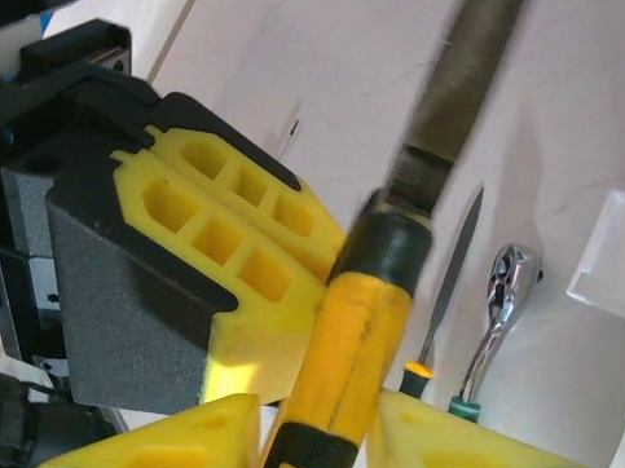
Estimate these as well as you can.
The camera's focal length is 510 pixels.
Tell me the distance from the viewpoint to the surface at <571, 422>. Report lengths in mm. Approx. 246 mm.
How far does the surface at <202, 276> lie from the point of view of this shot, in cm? Approx. 9.2 cm.
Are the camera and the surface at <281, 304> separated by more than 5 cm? Yes.
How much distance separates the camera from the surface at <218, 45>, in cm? Approx. 58.3 cm.
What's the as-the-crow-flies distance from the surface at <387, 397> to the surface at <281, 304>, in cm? Approx. 2.7 cm.
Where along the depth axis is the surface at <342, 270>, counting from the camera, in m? Approx. 0.087 m.
